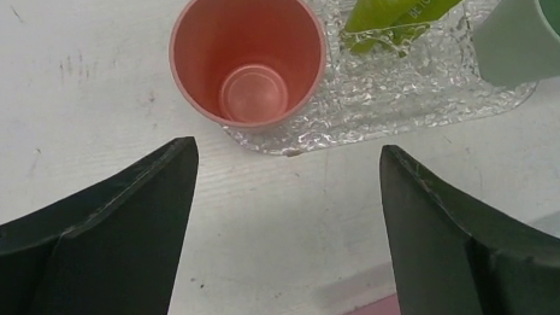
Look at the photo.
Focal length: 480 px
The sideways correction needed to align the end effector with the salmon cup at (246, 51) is 1.6 inches left.
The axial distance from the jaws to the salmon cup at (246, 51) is 7.1 inches.
